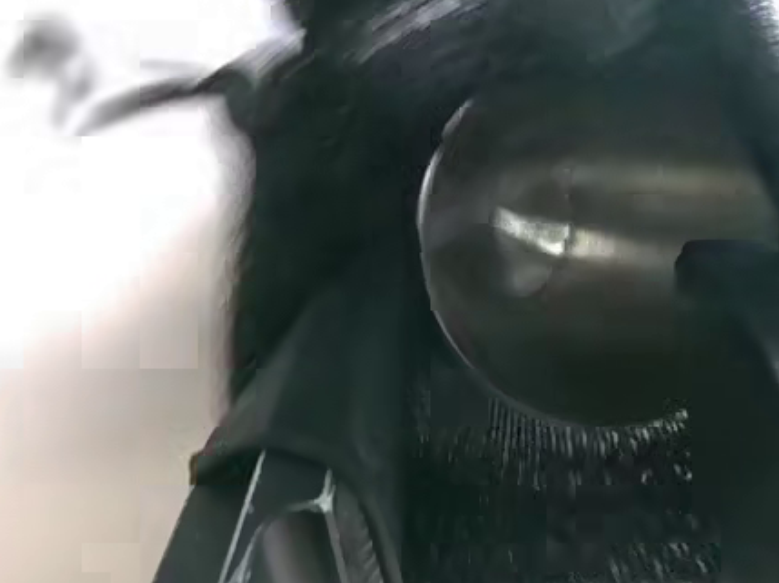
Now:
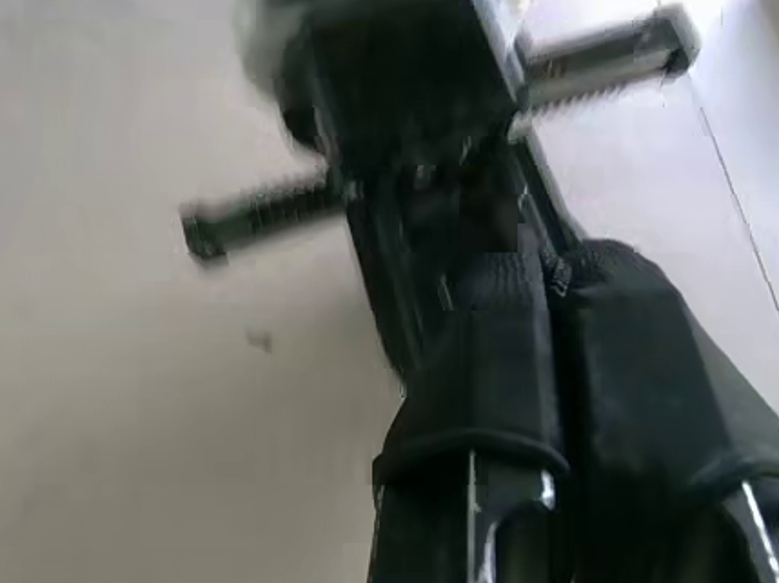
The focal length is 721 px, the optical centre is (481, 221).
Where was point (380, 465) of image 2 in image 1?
on the gripper
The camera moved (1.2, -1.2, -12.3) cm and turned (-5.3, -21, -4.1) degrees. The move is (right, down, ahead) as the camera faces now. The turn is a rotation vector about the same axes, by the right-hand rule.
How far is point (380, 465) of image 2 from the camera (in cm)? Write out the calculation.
In image 1: it moves with the camera, so can't triangulate
Estimated depth ≈ 6.2 cm
